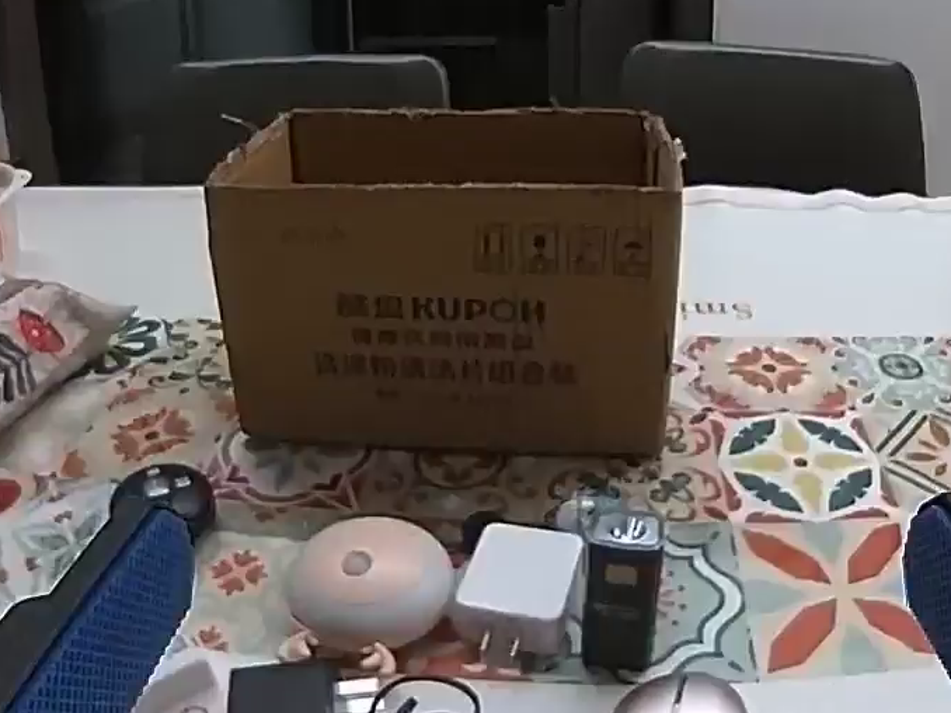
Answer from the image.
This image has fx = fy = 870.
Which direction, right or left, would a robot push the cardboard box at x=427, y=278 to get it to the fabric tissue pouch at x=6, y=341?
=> left
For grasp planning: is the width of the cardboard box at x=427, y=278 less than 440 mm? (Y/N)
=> Y.
